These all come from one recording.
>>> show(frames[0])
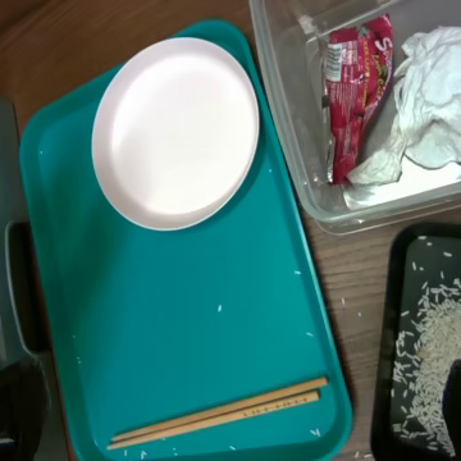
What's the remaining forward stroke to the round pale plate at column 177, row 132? roughly 34.6 centimetres
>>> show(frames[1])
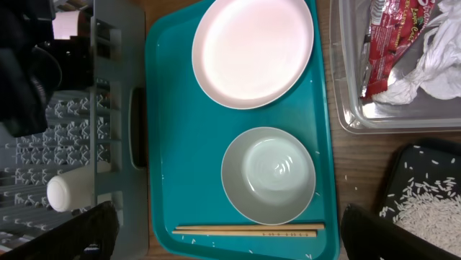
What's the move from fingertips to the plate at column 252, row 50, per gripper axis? 3.4 centimetres to the right, 3.3 centimetres up and 29.6 centimetres forward
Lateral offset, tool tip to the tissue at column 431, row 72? 20.6 centimetres to the right
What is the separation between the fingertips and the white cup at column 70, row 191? roughly 36.2 centimetres
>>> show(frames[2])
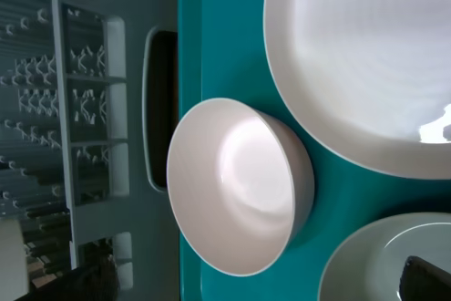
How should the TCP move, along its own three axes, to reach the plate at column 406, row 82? 8.2 centimetres to the right, 4.4 centimetres up and 9.6 centimetres forward
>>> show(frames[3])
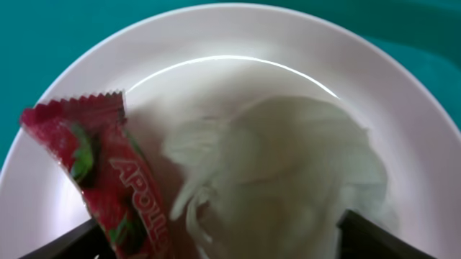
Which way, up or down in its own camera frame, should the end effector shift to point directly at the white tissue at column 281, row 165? up
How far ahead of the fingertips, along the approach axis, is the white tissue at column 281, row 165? roughly 0.9 centimetres
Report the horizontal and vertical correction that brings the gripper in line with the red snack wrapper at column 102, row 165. 3.8 centimetres to the left and 3.1 centimetres up
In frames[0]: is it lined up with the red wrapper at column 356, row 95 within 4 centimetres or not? nope
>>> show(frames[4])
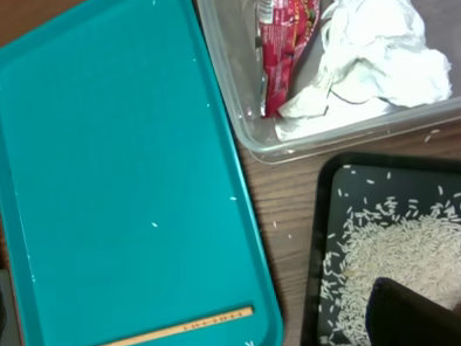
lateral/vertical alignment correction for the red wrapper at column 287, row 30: 8.8 centimetres to the right and 3.6 centimetres up
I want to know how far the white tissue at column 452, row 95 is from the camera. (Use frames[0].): roughly 28.4 centimetres
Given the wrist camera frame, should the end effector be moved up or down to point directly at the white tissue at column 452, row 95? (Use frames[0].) up
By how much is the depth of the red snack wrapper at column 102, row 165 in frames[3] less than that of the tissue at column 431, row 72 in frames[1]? 16.4 centimetres
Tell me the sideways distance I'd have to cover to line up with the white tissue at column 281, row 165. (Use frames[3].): 2.2 centimetres to the right
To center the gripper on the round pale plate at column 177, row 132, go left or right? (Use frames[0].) left
